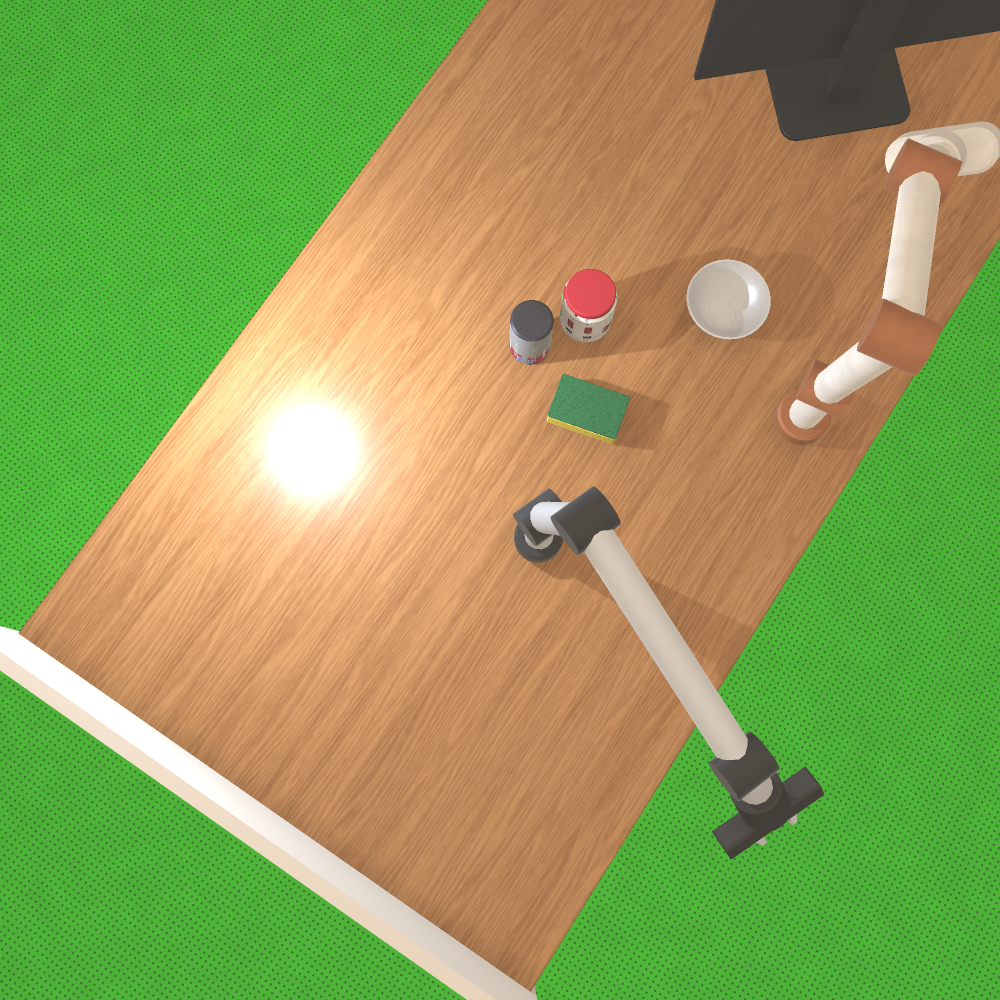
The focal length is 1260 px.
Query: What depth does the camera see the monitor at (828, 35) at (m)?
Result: Roughly 1.93m from the viewpoint.
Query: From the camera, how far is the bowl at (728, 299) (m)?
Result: 2.03m, roughly.
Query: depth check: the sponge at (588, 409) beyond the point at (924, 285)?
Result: yes
